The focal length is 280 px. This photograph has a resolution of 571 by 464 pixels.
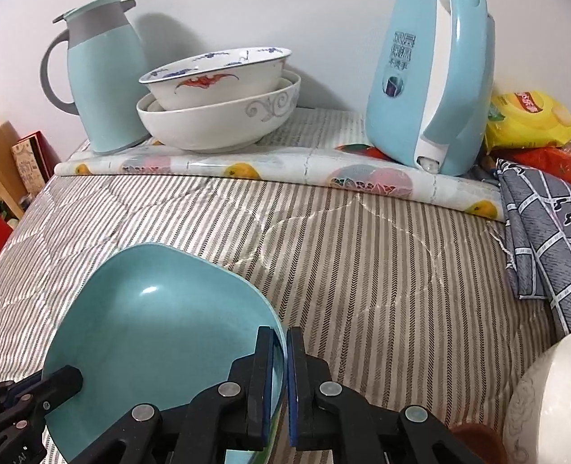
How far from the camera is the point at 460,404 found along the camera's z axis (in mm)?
135

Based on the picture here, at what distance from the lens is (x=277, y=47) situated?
340 millimetres

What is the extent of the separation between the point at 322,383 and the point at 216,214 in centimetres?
20.3

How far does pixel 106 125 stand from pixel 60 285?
234 mm

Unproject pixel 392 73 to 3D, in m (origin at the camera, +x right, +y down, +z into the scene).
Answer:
(0.107, -0.164, 0.234)

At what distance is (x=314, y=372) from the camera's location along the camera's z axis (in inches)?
3.32

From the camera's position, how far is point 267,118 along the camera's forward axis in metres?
0.26

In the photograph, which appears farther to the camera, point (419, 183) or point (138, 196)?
point (138, 196)

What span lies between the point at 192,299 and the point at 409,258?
17.2cm

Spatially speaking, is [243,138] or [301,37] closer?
[243,138]

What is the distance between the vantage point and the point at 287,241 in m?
0.23

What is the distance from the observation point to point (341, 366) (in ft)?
0.54

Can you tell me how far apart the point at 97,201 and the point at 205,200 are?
0.502ft

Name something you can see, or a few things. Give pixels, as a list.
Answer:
- white round bowl (557, 421)
- small brown dish (476, 444)

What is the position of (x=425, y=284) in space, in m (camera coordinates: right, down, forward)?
(0.113, 0.039, 0.200)

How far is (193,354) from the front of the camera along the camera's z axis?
134 mm

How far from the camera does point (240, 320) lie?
13.7 centimetres

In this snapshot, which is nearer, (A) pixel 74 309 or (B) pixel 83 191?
(A) pixel 74 309
